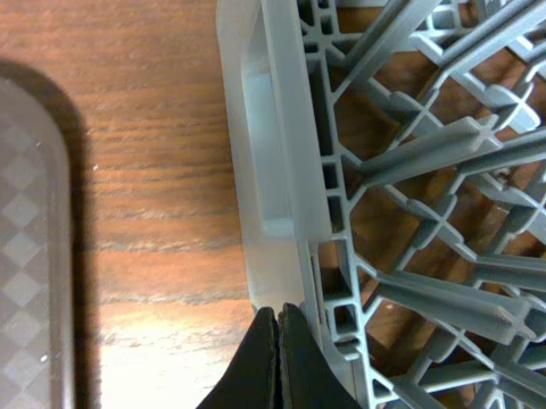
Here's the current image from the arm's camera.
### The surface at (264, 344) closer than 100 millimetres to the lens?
yes

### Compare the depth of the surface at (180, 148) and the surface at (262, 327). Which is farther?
the surface at (180, 148)

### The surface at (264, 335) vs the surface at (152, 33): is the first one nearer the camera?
yes

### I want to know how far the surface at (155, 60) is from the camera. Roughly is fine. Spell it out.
one hundred eighty-two millimetres

